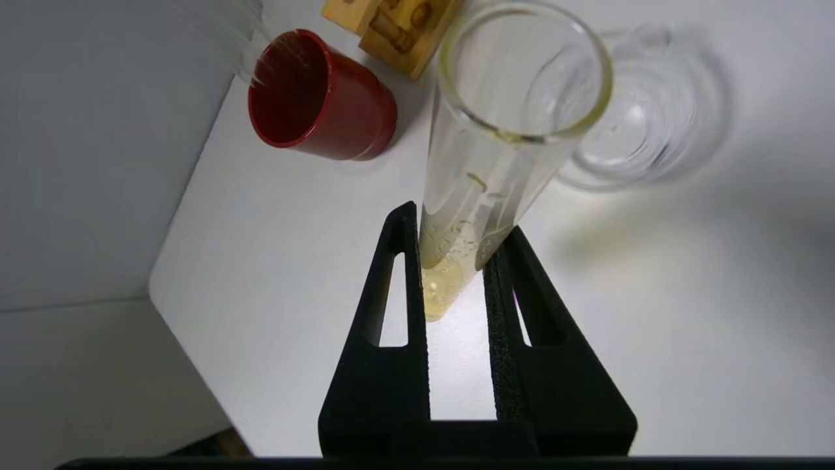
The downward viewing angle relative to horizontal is 60 degrees.
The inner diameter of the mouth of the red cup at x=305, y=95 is 7.3 centimetres.
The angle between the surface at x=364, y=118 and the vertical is 6 degrees.
